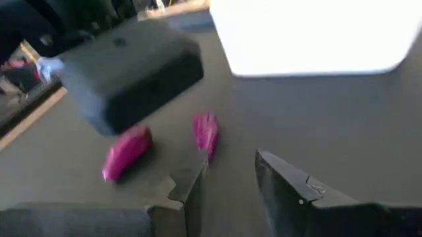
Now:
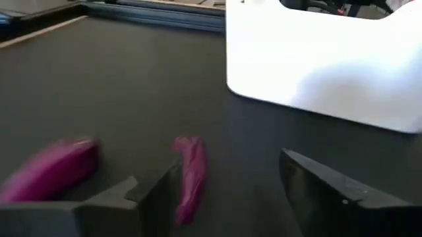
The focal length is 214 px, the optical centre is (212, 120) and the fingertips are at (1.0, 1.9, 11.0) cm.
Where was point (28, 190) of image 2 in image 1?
[115, 164]
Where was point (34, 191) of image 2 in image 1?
[118, 164]
